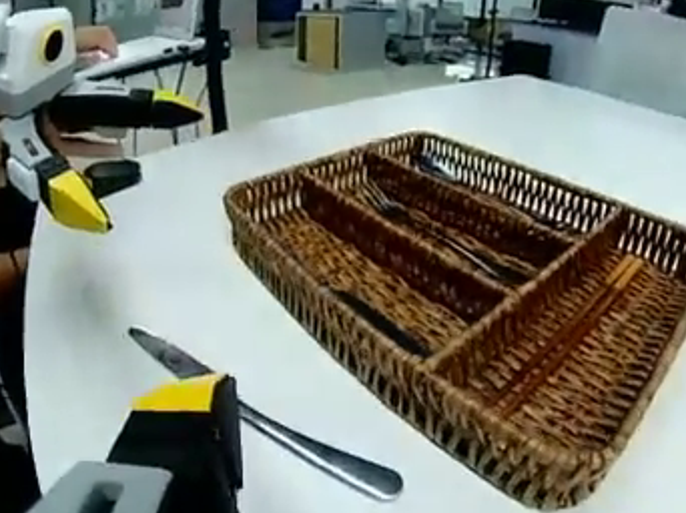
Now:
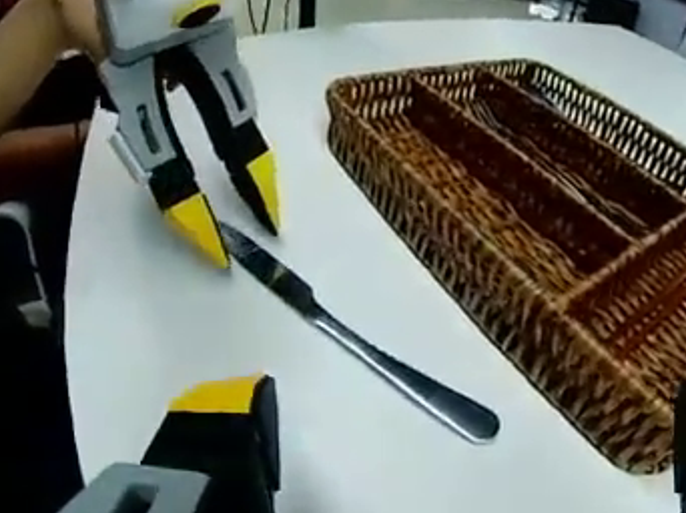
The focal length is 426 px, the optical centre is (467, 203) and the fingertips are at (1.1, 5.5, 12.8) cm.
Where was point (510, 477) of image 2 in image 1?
out of view
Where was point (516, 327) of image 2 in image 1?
[401, 391]
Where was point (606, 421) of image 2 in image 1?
[501, 465]
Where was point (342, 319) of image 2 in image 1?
[249, 403]
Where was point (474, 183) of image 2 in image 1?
[366, 263]
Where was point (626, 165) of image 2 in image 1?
[512, 217]
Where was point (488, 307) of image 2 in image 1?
[377, 377]
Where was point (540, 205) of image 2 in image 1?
[424, 274]
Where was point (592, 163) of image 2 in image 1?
[480, 222]
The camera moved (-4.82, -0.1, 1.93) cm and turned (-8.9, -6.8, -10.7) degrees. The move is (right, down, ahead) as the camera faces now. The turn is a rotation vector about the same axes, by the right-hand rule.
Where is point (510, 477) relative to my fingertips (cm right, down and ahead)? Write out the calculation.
Match in image 1: out of view, so can't triangulate
Depth ≈ 16.0 cm
Right of the camera ≈ 1.9 cm
Down from the camera ≈ 12.3 cm
From the fingertips = (right, down, depth) - fingertips = (1.9, 12.3, 16.0) - (1.1, 5.5, 12.8) = (0.8, 6.8, 3.2) cm
Between the fingers? no
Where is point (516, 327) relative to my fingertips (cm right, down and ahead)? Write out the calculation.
Match in image 1: (401, 391)
Lens distortion: too large to triangulate
Depth ≈ 20.2 cm
Right of the camera ≈ 2.4 cm
Down from the camera ≈ 6.1 cm
From the fingertips = (right, down, depth) - fingertips = (2.4, 6.1, 20.2) - (1.1, 5.5, 12.8) = (1.3, 0.6, 7.4) cm
Between the fingers? no
